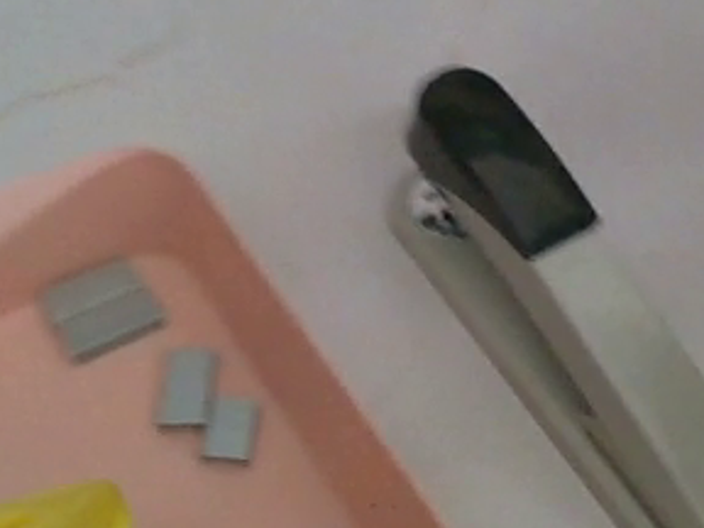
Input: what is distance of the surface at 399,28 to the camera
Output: Estimated at 36.8 cm.
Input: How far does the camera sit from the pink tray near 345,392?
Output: Depth: 23.1 cm.
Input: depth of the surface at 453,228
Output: That's 30.2 cm.
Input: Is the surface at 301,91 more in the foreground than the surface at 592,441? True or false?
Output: false
